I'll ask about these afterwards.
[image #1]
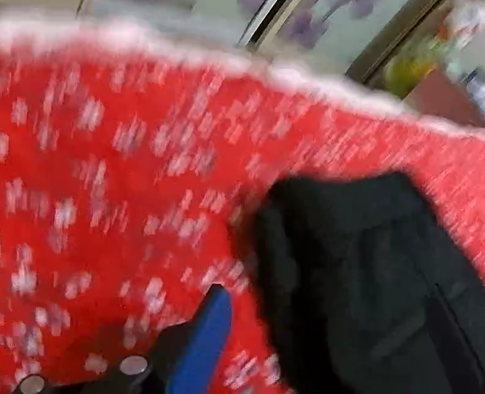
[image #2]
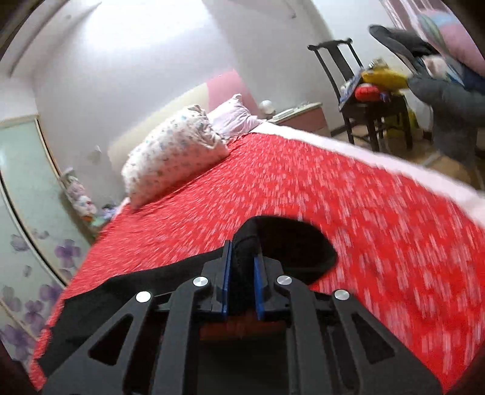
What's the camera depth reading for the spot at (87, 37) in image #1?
Around 0.227 metres.
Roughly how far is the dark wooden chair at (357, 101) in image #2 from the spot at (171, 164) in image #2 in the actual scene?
Close to 1.255 metres.
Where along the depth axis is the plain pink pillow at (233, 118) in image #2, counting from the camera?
Somewhere near 1.365 metres.
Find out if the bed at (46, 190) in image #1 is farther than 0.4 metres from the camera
No.
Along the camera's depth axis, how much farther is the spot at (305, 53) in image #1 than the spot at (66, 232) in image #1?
Close to 1.615 metres.
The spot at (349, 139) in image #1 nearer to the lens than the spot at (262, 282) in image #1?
No.
